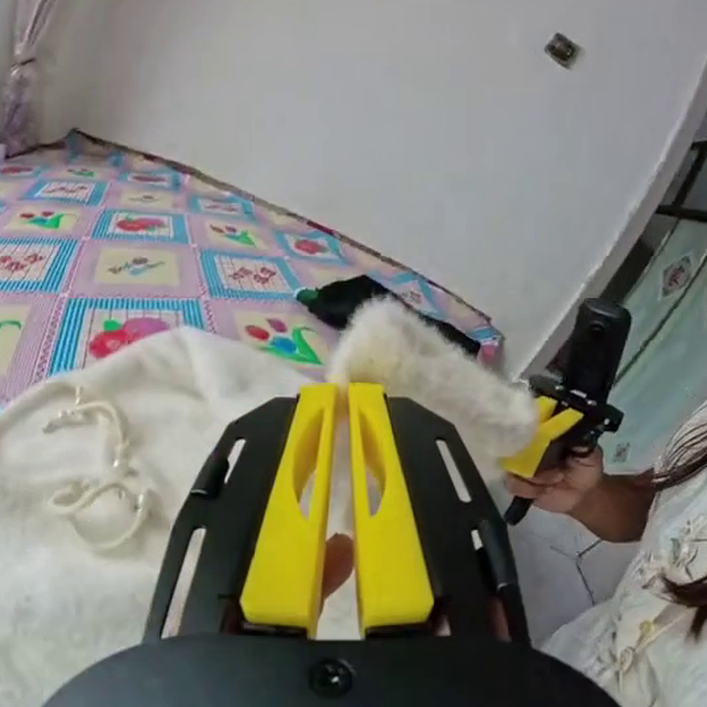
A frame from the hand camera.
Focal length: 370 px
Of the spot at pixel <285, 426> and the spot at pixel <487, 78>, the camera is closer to the spot at pixel <285, 426>.
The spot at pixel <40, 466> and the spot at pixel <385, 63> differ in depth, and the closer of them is the spot at pixel <40, 466>.
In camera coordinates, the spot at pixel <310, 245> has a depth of 105 centimetres.
